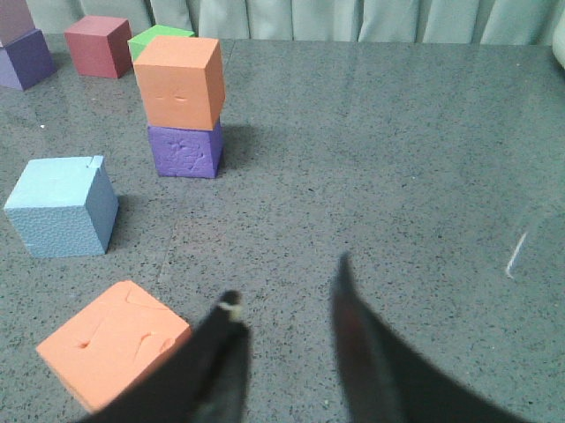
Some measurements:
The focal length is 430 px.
Measured from the camera, the orange cube at pixel 126,332 is 9.9 inches away.
The width of the top block at pixel 179,75 is 3.2 inches.
Comparing the top block at pixel 179,75 with the bottom block at pixel 189,153, the nearer to the camera is the top block.
